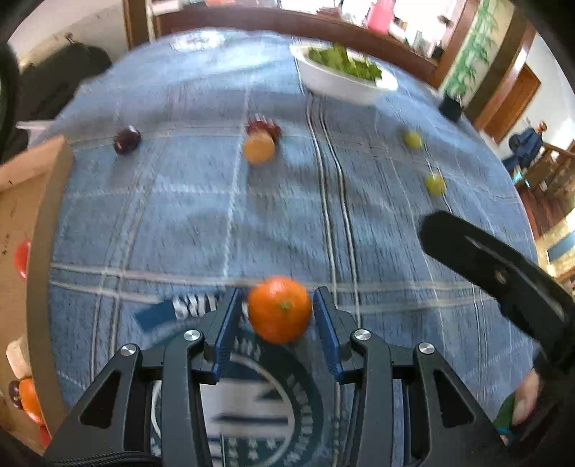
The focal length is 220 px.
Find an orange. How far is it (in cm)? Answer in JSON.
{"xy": [280, 309], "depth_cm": 9.9}
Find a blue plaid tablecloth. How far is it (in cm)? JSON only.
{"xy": [288, 216], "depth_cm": 15.5}
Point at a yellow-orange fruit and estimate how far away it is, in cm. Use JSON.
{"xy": [259, 147], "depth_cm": 16.2}
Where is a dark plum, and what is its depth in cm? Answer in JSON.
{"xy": [126, 139], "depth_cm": 15.6}
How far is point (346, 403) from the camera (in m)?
0.101
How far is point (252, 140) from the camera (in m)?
0.161
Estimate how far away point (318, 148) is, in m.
0.191
